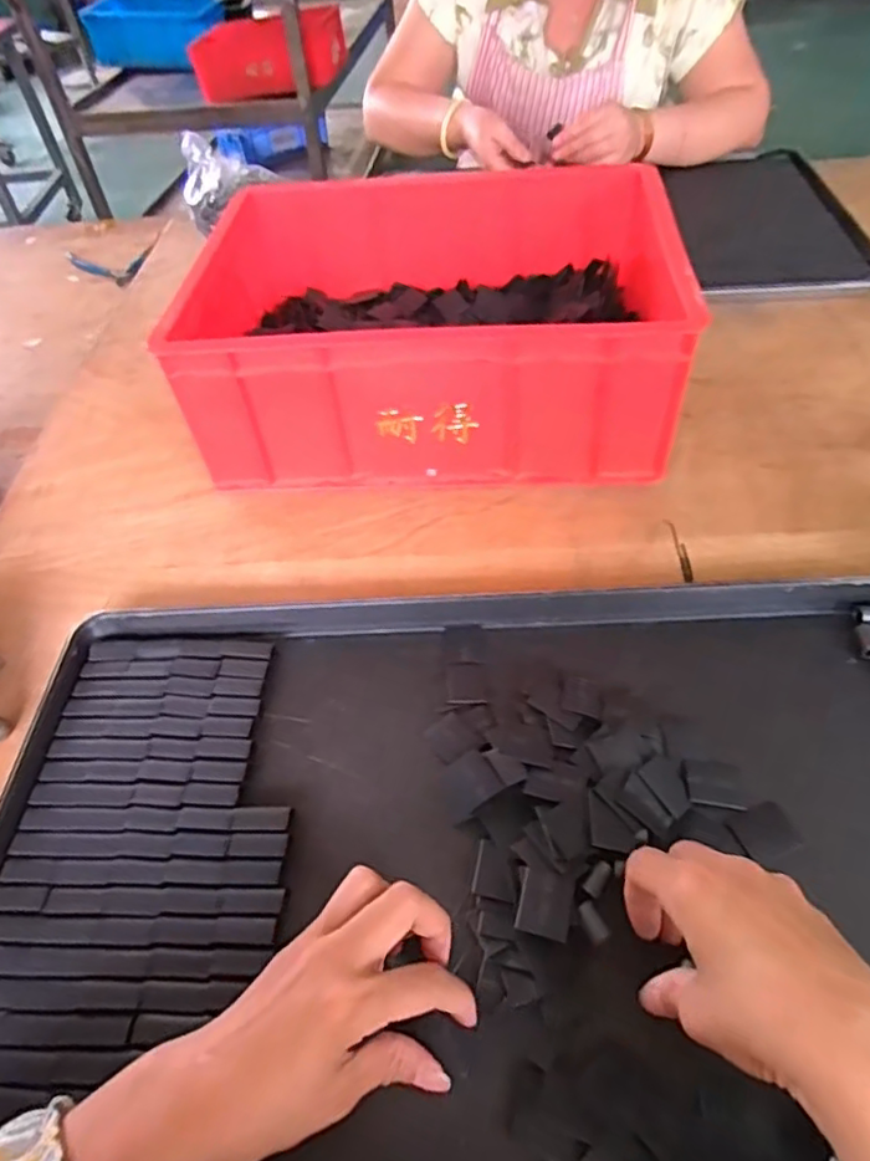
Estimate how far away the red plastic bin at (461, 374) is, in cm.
64.4
